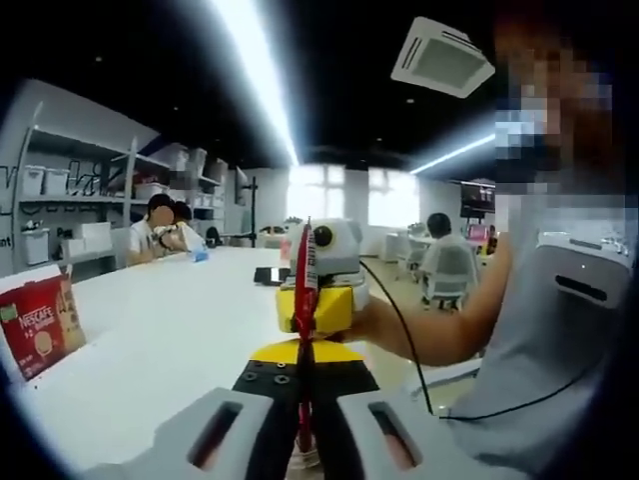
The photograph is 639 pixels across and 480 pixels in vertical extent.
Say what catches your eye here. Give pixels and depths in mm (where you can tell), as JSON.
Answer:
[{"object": "pouch", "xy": [304, 300], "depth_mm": 125}, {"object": "red coffee box", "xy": [40, 325]}, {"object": "table", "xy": [160, 340], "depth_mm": 349}, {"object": "cup", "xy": [300, 458]}]

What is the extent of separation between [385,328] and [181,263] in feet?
4.147

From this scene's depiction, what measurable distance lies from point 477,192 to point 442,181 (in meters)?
3.150

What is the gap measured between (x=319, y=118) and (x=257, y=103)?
1.049 meters

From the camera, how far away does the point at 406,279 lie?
137.03 inches

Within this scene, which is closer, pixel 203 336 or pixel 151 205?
pixel 203 336

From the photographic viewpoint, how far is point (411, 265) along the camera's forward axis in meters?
3.768

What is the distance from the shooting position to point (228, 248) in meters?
1.826

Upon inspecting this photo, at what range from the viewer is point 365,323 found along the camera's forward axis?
10.60 inches

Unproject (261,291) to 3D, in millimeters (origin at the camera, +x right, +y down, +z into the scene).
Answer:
(-201, 186, 770)

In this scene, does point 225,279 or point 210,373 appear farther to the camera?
point 225,279

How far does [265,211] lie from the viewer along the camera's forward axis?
4.844 m

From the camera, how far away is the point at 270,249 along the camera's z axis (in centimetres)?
183.7

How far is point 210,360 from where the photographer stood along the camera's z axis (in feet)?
1.084

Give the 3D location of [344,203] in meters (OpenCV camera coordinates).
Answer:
(0.724, -0.904, 4.839)

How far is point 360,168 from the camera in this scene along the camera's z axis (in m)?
4.801

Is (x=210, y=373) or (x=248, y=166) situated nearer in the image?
(x=210, y=373)

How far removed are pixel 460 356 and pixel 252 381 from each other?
0.355 meters
